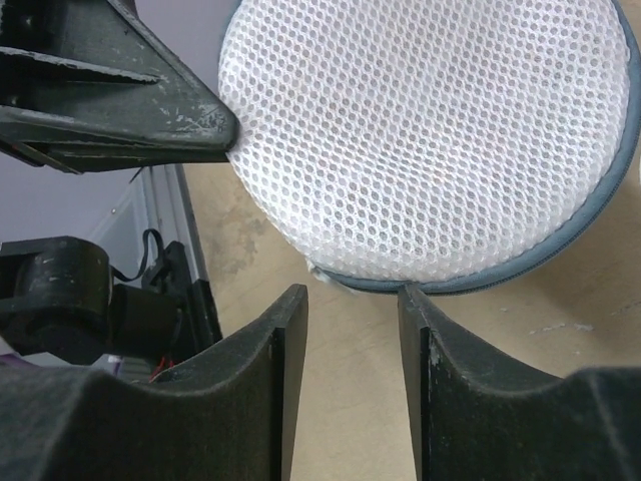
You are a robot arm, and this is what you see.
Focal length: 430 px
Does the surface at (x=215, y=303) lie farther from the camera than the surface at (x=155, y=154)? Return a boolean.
True
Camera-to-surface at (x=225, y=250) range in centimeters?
43.9
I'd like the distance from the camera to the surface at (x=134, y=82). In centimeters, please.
15.8
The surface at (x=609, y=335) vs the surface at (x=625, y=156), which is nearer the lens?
surface at (x=625, y=156)
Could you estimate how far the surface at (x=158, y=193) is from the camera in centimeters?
57.6
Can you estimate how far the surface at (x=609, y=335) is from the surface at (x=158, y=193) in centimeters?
52.6
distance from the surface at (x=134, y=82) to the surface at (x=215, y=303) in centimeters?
28.8
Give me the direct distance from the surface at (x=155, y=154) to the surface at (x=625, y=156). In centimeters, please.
16.7
